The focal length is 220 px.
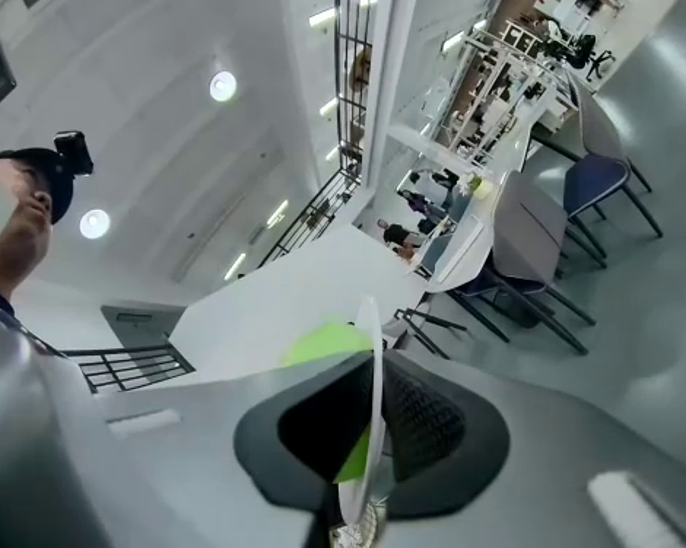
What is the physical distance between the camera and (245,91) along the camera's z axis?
13.146ft

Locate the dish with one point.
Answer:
(378, 391)

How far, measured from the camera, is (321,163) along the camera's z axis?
6773 mm

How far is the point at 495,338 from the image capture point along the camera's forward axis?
58.46 inches

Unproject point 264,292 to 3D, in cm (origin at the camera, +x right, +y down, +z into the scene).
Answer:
(-139.0, 33.8, 393.6)

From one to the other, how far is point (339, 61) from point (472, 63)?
7.899ft

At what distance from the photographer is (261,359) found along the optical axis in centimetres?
372.0

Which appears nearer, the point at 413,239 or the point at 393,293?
the point at 413,239

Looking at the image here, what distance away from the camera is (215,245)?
21.038 ft

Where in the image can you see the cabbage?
(321, 346)

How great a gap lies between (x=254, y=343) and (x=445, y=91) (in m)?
5.17

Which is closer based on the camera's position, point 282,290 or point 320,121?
point 282,290

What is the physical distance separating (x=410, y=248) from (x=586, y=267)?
1626 mm

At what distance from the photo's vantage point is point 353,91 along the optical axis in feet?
11.56

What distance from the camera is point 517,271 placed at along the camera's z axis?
67.9 cm

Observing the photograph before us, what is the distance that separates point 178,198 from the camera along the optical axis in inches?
184.18

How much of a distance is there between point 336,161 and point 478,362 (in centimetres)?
716.0

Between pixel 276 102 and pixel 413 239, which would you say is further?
pixel 276 102

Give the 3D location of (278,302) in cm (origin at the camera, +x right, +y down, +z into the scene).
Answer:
(-113.4, 50.4, 388.1)
